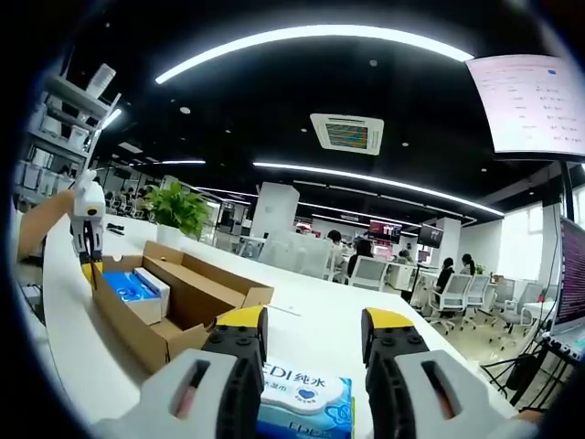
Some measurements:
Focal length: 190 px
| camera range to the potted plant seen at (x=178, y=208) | 73 cm. |
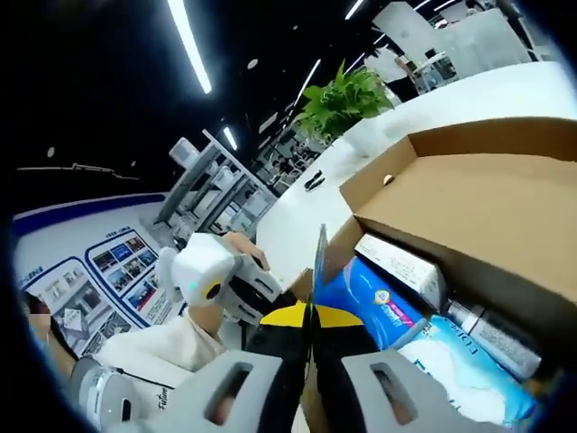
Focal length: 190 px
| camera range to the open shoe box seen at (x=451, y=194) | 14 cm. |
